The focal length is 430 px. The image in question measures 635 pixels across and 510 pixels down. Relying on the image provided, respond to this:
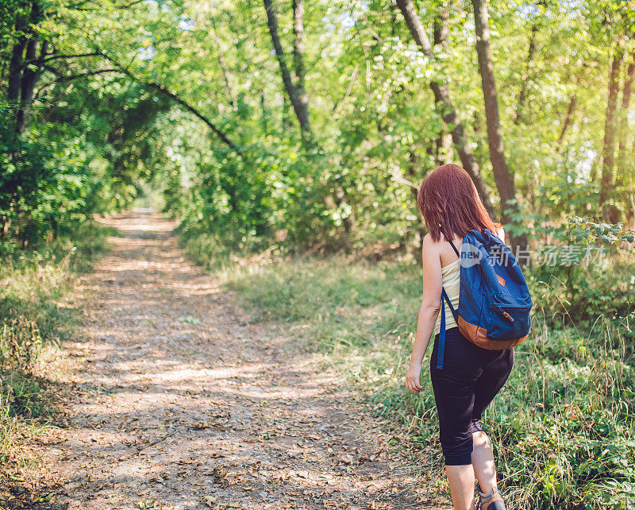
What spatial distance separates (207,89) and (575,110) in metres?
8.91

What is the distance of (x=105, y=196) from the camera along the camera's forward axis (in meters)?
14.4

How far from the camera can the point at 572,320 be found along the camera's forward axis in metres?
4.87

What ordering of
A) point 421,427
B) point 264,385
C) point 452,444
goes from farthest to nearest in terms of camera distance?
point 264,385 → point 421,427 → point 452,444

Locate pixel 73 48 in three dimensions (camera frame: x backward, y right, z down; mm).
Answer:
(-8000, -4496, -3809)

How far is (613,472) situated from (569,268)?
2884 millimetres

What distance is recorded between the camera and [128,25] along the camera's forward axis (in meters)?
9.77

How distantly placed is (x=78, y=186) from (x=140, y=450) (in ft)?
19.8

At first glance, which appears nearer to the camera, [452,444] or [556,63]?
[452,444]

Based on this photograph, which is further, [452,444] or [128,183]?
[128,183]

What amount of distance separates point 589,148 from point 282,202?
20.4 ft

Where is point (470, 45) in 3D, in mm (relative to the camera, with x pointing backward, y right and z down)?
(-7602, 2674, -3661)

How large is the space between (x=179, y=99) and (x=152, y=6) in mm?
2904

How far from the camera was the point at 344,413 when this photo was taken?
4305 millimetres

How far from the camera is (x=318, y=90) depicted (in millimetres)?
14539

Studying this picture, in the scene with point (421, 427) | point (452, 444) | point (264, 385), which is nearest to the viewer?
point (452, 444)

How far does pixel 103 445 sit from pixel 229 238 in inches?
332

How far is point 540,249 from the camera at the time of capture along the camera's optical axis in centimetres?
524

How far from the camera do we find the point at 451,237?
2.32 m

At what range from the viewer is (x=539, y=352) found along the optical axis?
4.18 metres

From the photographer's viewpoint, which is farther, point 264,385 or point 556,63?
point 556,63

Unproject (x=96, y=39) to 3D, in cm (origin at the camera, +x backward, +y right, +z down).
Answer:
(-832, -423, -413)

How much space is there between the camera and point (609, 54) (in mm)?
7090
